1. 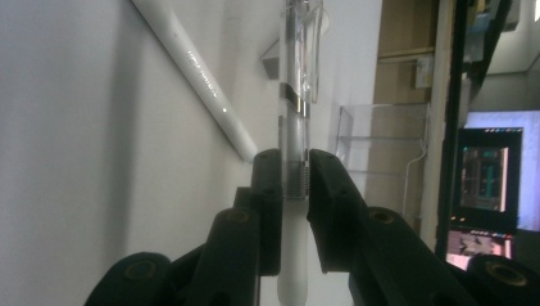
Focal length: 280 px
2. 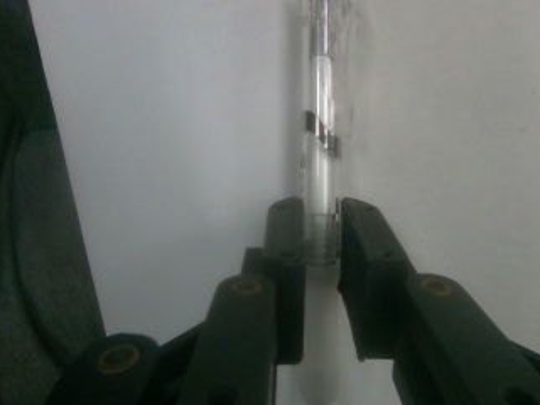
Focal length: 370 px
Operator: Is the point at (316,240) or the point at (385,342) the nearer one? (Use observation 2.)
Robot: the point at (385,342)
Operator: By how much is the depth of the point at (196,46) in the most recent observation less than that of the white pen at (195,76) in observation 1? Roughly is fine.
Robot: 3 cm
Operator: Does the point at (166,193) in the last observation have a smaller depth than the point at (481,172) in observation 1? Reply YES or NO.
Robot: YES
